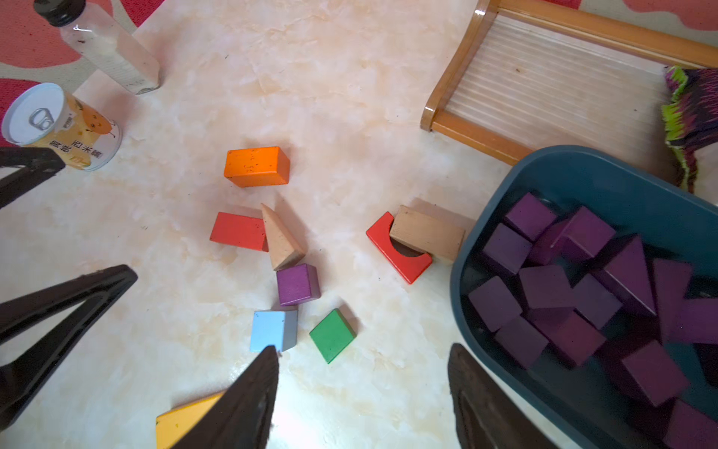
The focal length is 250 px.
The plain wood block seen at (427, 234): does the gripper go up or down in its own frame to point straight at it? Down
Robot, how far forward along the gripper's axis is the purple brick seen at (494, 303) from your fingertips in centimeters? 8.5 cm
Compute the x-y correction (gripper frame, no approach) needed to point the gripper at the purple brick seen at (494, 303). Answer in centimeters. Right: 10.3 cm and down: 5.6 cm
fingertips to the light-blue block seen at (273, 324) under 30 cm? Yes
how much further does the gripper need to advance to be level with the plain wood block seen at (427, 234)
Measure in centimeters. 12.7 cm
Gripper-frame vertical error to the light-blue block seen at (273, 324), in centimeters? Down: 8.5 cm
